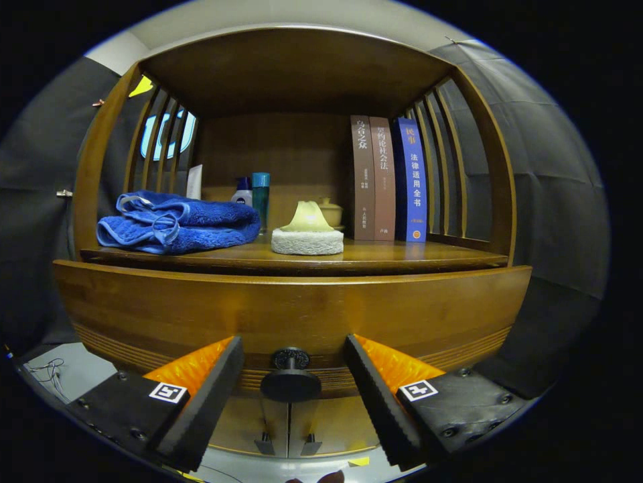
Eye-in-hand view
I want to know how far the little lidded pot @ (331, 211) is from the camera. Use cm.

Around 42.5cm.

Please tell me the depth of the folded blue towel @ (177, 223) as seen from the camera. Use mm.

Around 154mm.

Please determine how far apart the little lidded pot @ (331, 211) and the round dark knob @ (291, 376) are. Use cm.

Around 36.0cm.

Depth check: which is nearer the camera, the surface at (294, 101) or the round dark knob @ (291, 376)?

The round dark knob @ (291, 376).

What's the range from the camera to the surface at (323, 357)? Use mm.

Around 142mm.

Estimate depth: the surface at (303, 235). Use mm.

Around 211mm.

